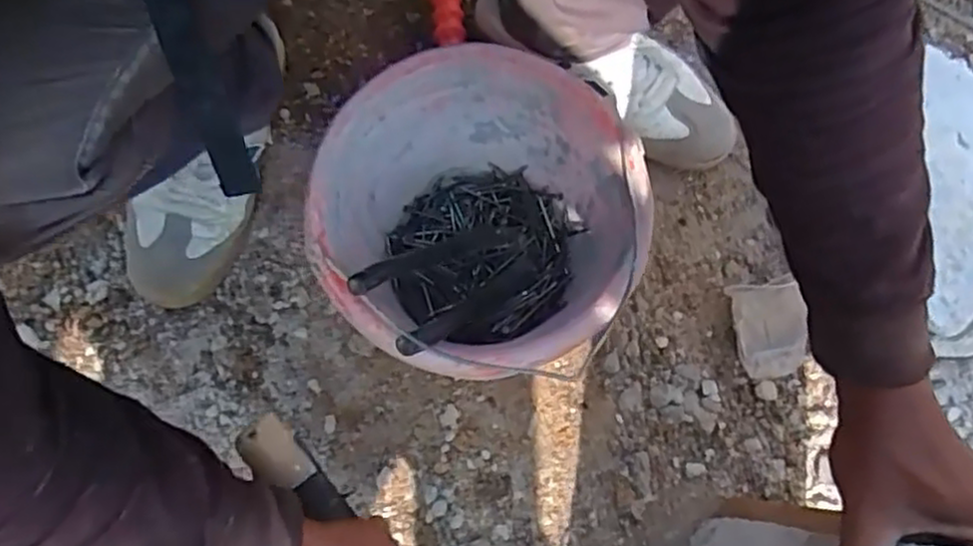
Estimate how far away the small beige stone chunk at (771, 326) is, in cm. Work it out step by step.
Opposite edges: (763, 283), (781, 377)
True span ≈ 8.8 cm
Apparent span = √((781 − 763)² + (377 − 283)²) = 96 px
Focal length ≈ 730 px
Distance = focal length × true span ÷ apparent span = 730 × 8.8 ÷ 96 = 66.9 cm
